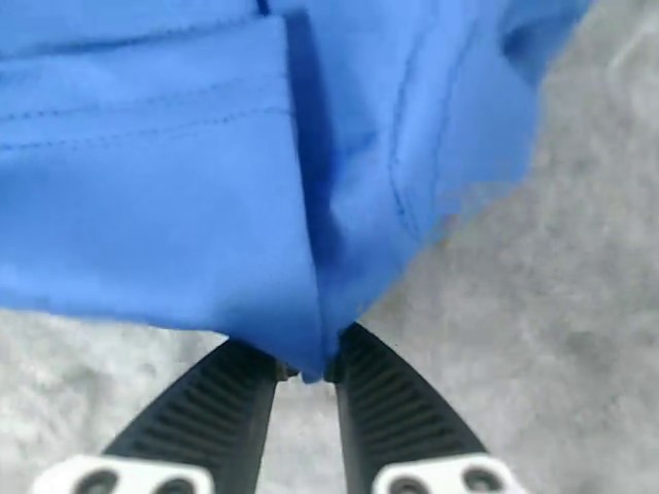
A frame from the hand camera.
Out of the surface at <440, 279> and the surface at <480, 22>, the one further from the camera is the surface at <440, 279>.
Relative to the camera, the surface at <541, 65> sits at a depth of 102 millimeters.
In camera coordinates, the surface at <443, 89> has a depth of 99 millimeters.
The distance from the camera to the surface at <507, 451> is 134 millimeters.
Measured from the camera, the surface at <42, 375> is 122 millimeters away.
